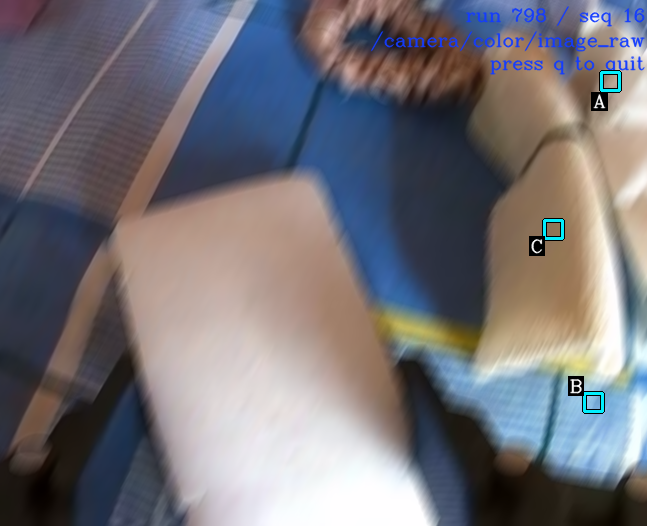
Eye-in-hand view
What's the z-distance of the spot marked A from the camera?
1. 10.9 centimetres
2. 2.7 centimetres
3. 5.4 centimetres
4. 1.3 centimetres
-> 1
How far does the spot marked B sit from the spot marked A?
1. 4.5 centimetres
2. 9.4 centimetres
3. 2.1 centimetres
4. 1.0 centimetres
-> 2
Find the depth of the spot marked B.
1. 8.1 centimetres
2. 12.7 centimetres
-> 2
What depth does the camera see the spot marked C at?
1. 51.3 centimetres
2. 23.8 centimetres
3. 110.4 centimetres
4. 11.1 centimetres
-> 4
